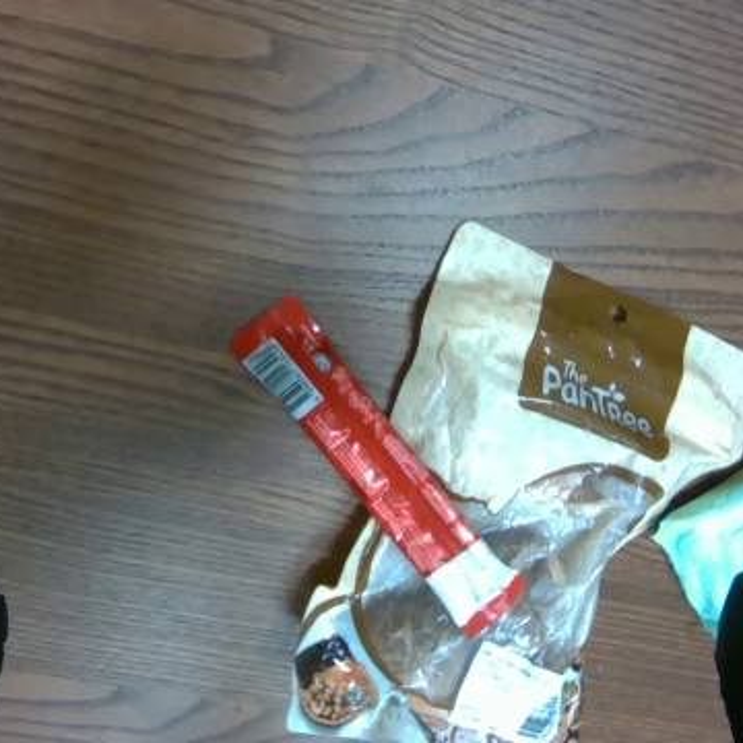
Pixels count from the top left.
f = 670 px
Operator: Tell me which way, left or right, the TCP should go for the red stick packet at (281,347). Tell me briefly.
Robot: Hmm, left.
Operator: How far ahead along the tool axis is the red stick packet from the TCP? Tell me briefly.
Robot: Something like 17.1 centimeters.
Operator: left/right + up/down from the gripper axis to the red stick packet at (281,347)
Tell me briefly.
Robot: Go 2.7 centimeters left and 3.5 centimeters down.
